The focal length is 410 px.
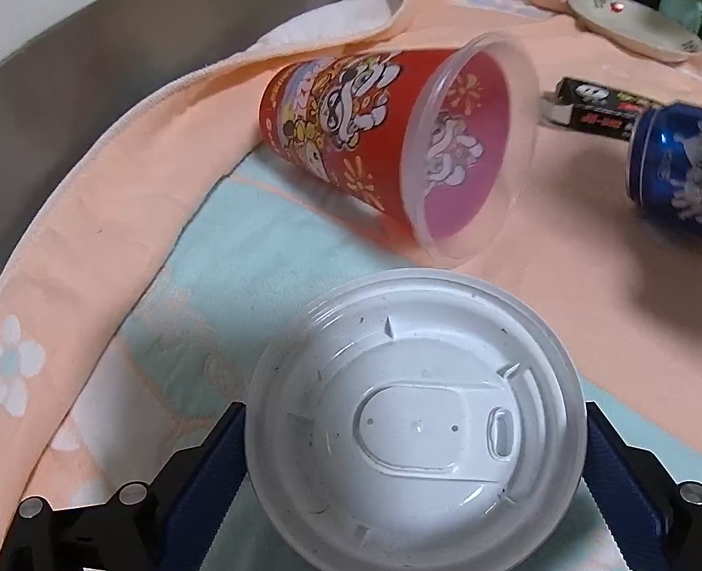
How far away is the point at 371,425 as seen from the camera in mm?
115

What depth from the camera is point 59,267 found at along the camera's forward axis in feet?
0.515

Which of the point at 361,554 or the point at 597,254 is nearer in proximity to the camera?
the point at 361,554

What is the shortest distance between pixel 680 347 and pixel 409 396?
0.121m

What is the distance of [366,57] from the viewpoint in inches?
5.81

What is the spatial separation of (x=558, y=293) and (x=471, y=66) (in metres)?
0.102

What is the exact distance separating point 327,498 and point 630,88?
37.4 cm

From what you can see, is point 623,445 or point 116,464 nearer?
point 623,445

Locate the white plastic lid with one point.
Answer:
(414, 450)

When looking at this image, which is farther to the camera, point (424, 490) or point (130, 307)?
point (130, 307)

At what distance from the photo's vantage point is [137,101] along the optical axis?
0.702 ft

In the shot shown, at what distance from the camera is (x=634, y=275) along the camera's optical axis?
0.511 ft

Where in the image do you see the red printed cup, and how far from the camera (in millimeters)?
[391, 145], 128 millimeters

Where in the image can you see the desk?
(43, 82)

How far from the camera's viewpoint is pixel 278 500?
0.100 m

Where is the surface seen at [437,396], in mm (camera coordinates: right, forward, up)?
(25, 116, -32)

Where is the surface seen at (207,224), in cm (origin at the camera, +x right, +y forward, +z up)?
(-7.3, 19.9, 3.1)

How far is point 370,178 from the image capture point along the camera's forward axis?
144 mm

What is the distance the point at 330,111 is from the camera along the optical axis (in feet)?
0.491

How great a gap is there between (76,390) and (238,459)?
3.79 inches
